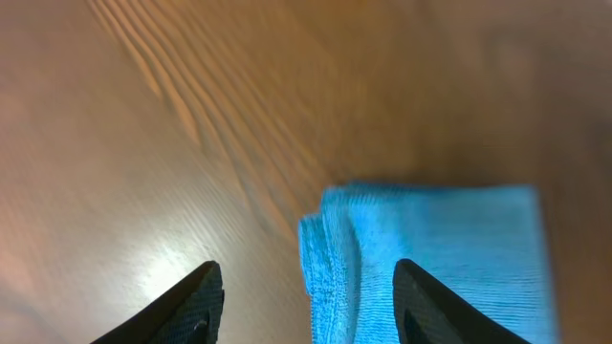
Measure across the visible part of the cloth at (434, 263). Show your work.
Real size ≈ 15.5 cm
Opposite edges: (301, 264), (547, 263)
Apparent size = sqrt((547 - 301)^2 + (264 - 263)^2) = 246 px
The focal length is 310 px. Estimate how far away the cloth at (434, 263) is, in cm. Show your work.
Depth = focal length * real size / apparent size = 310 * 15.5 / 246 = 19.5 cm
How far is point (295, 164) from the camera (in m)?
0.258
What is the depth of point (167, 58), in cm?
28.9
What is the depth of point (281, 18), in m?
0.285
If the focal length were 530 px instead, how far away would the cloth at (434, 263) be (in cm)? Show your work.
Depth = focal length * real size / apparent size = 530 * 15.5 / 246 = 33.4 cm
